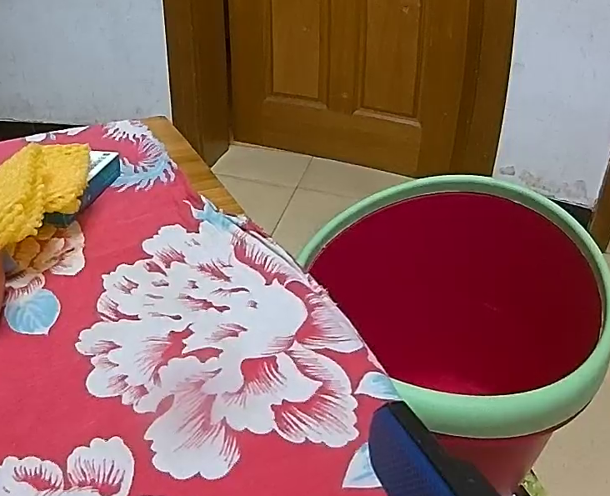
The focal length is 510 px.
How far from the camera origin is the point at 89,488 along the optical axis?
0.555ft

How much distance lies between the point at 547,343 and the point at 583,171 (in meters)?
1.145

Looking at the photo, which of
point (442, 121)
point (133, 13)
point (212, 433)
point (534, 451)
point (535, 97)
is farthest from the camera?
point (442, 121)

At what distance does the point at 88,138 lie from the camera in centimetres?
45.8

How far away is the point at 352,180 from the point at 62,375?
4.862ft

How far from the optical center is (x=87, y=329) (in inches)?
9.51

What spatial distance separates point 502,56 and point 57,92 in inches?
56.27

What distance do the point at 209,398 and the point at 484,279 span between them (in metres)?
0.330

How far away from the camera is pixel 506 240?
0.436 meters

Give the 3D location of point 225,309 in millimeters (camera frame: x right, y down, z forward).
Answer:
(-42, 32, 267)

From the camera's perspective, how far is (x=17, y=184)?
26.5cm

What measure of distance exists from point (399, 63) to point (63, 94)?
1.133 meters

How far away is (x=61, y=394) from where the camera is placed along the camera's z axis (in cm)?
20.5

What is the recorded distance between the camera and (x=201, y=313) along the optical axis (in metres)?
0.262

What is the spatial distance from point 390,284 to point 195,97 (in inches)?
47.23

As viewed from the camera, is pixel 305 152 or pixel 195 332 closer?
pixel 195 332

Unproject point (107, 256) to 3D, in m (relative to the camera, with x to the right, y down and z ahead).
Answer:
(-0.120, 0.005, 0.297)

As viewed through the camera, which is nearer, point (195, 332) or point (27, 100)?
point (195, 332)

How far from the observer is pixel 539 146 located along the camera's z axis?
1.337 meters

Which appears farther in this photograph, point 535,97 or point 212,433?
point 535,97

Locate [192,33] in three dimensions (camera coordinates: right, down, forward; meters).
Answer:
(-0.302, -0.632, 1.392)

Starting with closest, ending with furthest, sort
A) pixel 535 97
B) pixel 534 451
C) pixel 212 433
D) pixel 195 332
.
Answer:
pixel 212 433, pixel 195 332, pixel 534 451, pixel 535 97

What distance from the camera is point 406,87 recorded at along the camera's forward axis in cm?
156.4
